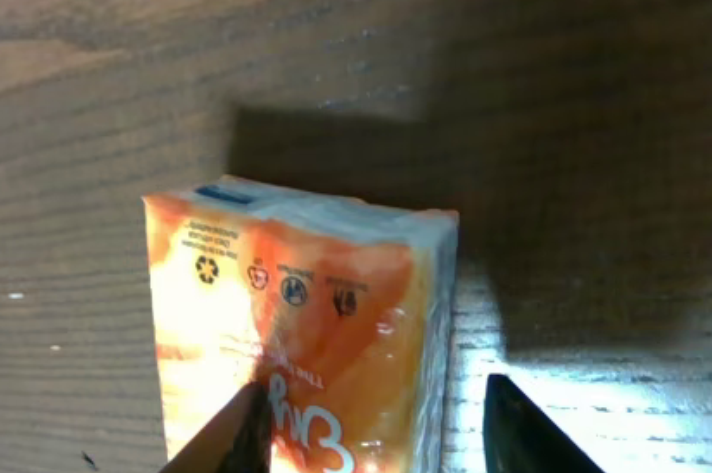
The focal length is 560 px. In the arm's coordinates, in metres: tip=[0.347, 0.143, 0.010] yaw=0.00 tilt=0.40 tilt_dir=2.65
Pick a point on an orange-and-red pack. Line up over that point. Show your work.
Orange-and-red pack: at (299, 277)
Where the gripper would land: (365, 429)
Error right in the picture: about -0.007 m
Error up in the picture: about 0.028 m
Picture right, in the arm's axes = (cos(yaw), sin(yaw)) = (cos(0.00), sin(0.00)) = (1.000, 0.000)
Picture up, in the arm's axes = (-sin(yaw), cos(yaw)) = (0.000, 1.000)
Move = error right * picture right + error up * picture up = -0.007 * (1.000, 0.000) + 0.028 * (0.000, 1.000) = (-0.007, 0.028) m
New position = tip + move = (0.347, 0.143) + (-0.007, 0.028) = (0.340, 0.171) m
Distance to move = sqrt((-0.007)^2 + 0.028^2) = 0.029 m
Lined up to begin with (within 0.02 m)? 0.029 >= 0.02, so no
